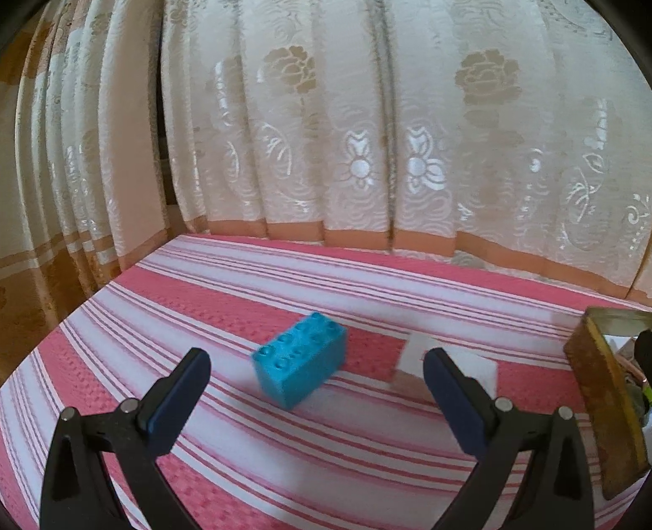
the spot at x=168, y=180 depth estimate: 42 centimeters
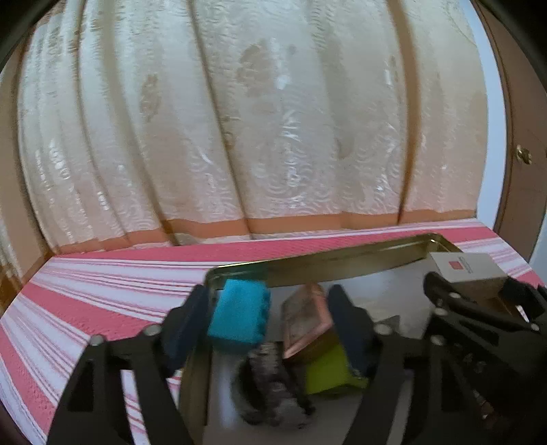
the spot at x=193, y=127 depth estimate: 25 centimeters
